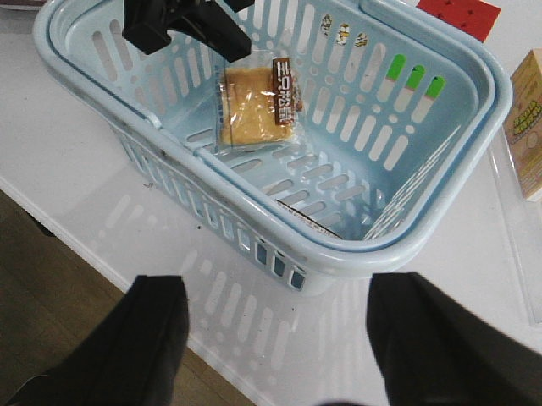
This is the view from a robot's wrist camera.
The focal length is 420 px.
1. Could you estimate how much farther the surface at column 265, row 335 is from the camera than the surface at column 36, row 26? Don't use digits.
Nine centimetres
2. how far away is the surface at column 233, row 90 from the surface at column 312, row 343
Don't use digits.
Twenty-six centimetres
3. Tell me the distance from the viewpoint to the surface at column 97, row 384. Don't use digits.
Eight centimetres
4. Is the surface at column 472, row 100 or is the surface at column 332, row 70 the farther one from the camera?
The surface at column 332, row 70
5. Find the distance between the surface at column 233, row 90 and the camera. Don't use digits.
Forty-three centimetres
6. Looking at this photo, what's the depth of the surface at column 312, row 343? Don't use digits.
Thirty-nine centimetres
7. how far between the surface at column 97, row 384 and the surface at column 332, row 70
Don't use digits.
Thirty-eight centimetres
